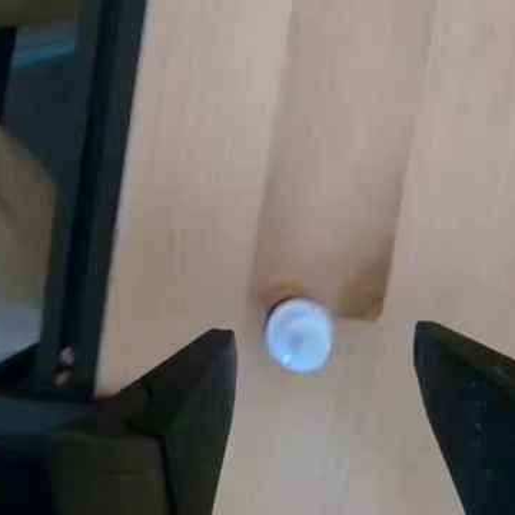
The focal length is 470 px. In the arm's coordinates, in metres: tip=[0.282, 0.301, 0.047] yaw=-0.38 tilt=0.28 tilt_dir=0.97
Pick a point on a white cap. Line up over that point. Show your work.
White cap: pixel (301, 322)
Spot straight below the gripper: (322, 330)
Gap right in the image ≈ -0.005 m
Gap up in the image ≈ 0.002 m
Image right, in the arm's axes = (cos(yaw), sin(yaw)) = (cos(-0.38), sin(-0.38)) = (0.929, -0.371)
Image up, in the arm's axes = (-sin(yaw), cos(yaw)) = (0.371, 0.929)
Move = gap right × image right + gap up × image up = -0.005 × (0.929, -0.371) + 0.002 × (0.371, 0.929) = (-0.004, 0.004) m
New position = tip + move = (0.282, 0.301) + (-0.004, 0.004) = (0.278, 0.305) m
Distance to move = √((-0.004)² + 0.004²) = 0.006 m
Lined up to begin with (within 0.02 m)? 0.006 < 0.02, so yes
